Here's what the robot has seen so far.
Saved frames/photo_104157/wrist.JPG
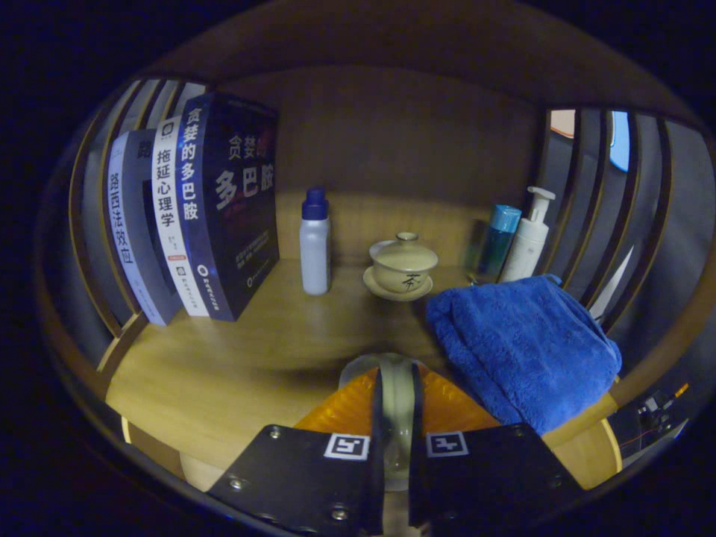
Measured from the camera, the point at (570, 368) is 5 inches away.
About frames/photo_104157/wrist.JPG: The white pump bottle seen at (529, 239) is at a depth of 10 inches.
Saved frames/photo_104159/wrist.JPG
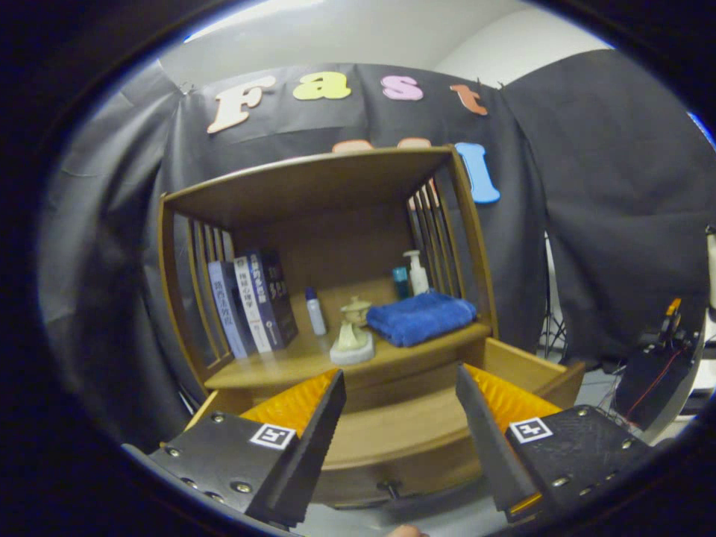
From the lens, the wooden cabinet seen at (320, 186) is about 20 inches away.
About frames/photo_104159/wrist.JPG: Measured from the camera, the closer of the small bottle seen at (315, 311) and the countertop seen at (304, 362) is the countertop.
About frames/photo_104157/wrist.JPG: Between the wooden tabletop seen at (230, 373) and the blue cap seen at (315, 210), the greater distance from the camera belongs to the blue cap.
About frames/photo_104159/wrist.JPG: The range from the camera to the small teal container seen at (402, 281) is 25 inches.
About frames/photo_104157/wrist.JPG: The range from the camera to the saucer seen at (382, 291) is 11 inches.
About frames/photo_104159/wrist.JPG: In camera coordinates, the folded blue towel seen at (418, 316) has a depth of 16 inches.
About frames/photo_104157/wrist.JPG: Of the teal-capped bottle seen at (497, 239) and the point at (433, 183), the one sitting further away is the point at (433, 183).
